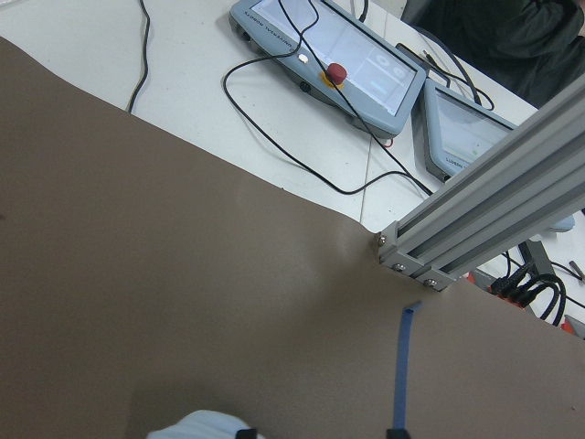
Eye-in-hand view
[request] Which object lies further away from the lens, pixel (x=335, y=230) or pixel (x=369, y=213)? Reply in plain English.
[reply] Probably pixel (x=369, y=213).
